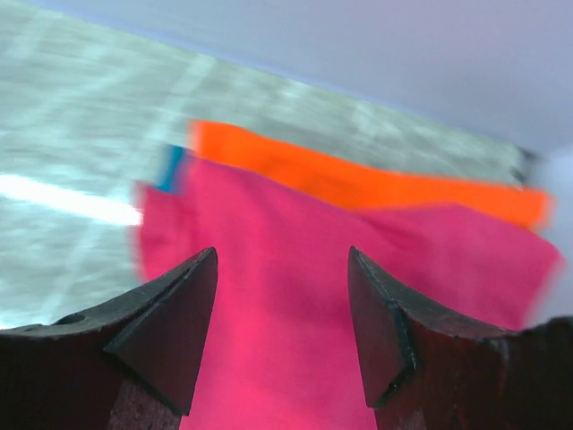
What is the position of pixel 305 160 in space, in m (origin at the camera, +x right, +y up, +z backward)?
(0.009, 0.038, -0.255)

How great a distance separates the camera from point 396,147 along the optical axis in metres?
0.343

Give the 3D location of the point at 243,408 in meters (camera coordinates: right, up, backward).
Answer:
(-0.031, -0.120, -0.216)

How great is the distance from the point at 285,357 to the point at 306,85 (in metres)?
0.247

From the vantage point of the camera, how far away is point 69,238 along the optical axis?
30.8 cm

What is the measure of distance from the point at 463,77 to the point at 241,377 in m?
0.272

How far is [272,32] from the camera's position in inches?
11.12

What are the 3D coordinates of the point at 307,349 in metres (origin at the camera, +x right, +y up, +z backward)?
(0.009, -0.085, -0.219)

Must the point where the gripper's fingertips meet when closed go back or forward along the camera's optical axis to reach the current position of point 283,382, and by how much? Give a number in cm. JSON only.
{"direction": "forward", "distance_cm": 6.6}

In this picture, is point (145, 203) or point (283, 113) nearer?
point (145, 203)

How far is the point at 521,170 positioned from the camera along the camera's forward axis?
1.184 ft

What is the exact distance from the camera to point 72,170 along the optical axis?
0.314 m

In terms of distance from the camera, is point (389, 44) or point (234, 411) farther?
point (389, 44)

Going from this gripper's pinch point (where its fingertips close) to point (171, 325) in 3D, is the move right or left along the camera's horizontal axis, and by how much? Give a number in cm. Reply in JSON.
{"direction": "left", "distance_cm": 2.8}

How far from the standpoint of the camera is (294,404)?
0.704 feet

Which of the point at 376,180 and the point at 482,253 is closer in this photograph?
the point at 482,253

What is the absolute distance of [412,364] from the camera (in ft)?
0.218

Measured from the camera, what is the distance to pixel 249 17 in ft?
0.892

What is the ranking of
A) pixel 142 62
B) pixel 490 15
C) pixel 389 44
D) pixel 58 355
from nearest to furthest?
pixel 58 355, pixel 490 15, pixel 389 44, pixel 142 62

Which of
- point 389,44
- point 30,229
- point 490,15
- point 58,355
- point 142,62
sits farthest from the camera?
point 142,62

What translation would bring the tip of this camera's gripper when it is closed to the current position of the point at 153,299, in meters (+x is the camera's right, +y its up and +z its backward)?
(-0.031, -0.004, 0.059)

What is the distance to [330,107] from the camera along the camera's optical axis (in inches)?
13.42

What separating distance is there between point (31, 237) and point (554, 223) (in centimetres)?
48.0

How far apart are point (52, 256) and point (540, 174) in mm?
481

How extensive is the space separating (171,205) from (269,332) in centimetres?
10.5

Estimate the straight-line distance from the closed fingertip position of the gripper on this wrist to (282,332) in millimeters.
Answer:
89

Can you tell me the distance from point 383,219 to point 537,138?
0.217m
